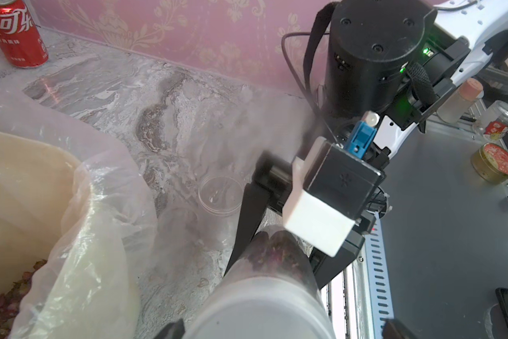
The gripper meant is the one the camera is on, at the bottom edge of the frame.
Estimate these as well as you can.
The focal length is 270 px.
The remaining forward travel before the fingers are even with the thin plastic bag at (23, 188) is 0.11 metres.
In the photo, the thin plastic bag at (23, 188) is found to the left of the gripper.
